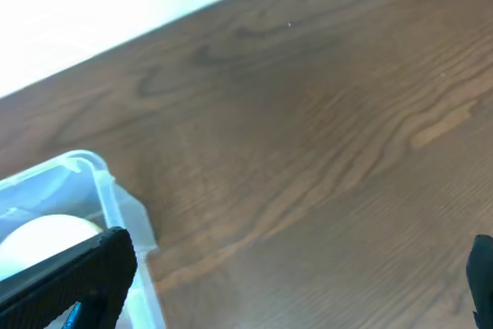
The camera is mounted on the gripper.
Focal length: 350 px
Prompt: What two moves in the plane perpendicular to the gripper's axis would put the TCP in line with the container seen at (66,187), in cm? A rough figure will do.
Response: It's 23 cm to the left and 12 cm down in the gripper's frame.

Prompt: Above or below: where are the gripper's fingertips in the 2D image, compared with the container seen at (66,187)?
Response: The gripper's fingertips appear below the container seen at (66,187) in the 2D image.

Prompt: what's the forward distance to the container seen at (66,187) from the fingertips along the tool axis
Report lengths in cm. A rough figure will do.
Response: Around 21 cm to go.

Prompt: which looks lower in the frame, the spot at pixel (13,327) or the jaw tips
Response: In the frame, the spot at pixel (13,327) appears lower than the jaw tips.

